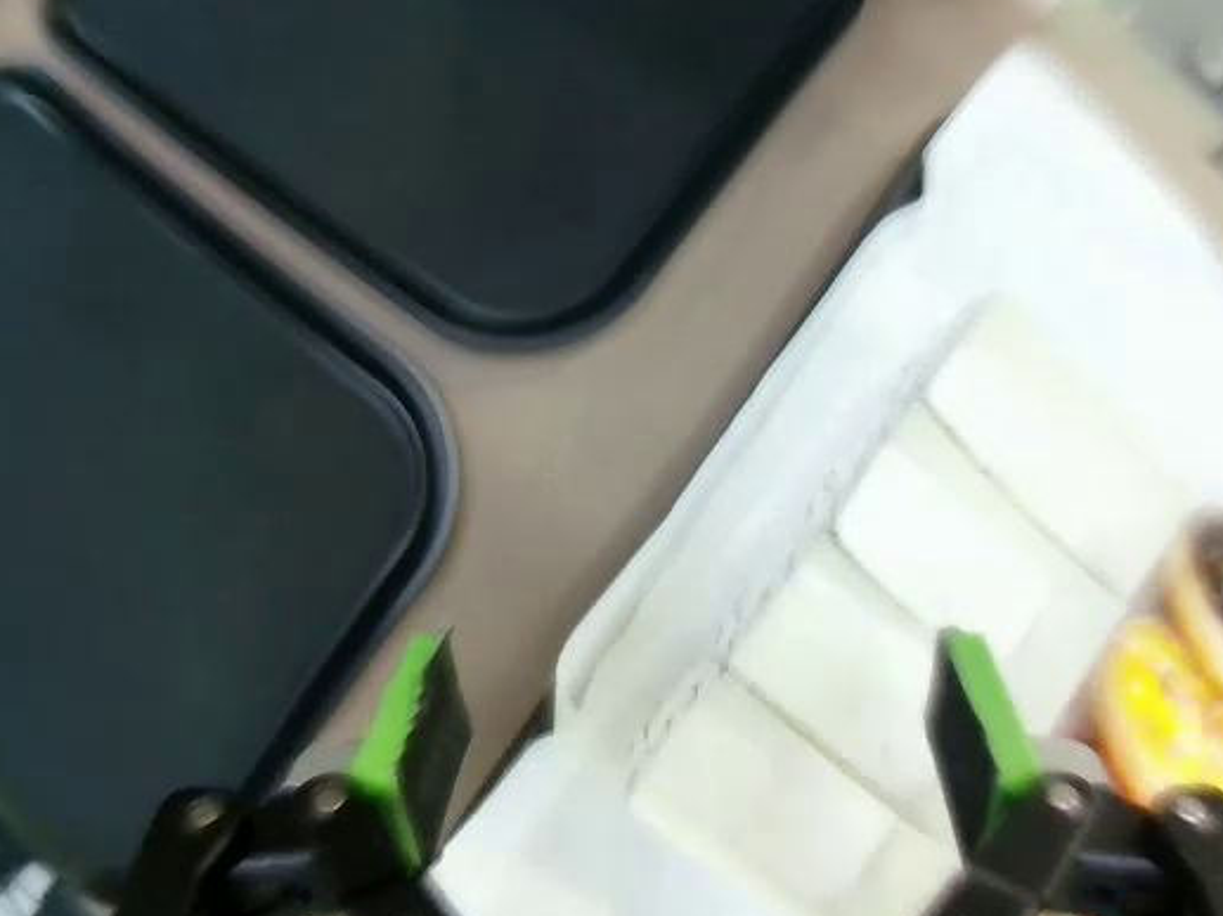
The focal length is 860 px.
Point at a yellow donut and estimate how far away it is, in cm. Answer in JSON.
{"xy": [1146, 704], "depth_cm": 26.5}
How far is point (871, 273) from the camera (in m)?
0.299
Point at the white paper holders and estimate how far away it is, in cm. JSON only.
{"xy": [909, 623], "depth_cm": 26.0}
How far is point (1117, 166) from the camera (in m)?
0.321
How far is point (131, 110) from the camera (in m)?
0.304
